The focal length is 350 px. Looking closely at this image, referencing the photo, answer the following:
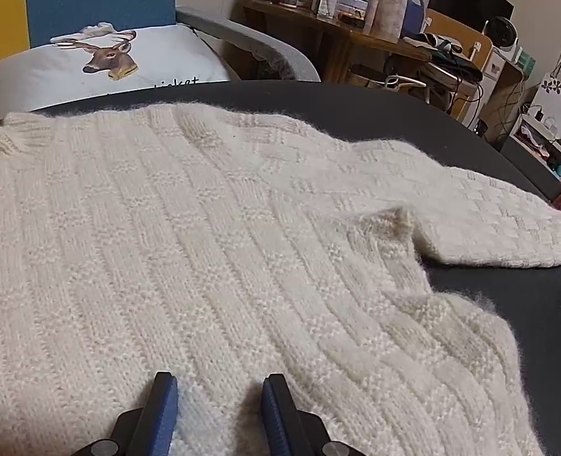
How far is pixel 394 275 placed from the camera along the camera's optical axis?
0.184 meters

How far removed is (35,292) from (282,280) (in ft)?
0.367

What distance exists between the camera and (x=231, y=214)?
0.180m

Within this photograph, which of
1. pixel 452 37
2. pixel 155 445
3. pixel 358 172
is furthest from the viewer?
pixel 452 37

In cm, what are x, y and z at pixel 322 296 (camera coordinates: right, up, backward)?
(2.1, -3.2, -16.6)

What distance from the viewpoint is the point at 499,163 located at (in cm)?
45.6

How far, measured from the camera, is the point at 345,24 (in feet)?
3.230

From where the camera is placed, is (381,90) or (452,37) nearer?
(381,90)

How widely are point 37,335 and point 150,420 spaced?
69 millimetres

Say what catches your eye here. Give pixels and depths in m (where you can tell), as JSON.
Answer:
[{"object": "cream sweater", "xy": [125, 258], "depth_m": 0.143}, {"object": "dark table", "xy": [556, 314]}]

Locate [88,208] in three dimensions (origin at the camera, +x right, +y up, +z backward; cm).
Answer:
(-9.6, 1.3, -15.8)

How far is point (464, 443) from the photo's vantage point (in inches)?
4.93

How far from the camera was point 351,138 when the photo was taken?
12.55 inches

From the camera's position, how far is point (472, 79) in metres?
1.443

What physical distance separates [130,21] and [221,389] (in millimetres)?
886

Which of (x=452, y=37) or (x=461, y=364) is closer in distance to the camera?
(x=461, y=364)

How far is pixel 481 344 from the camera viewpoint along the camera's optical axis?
0.543ft

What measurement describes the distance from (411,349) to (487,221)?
6.30 inches
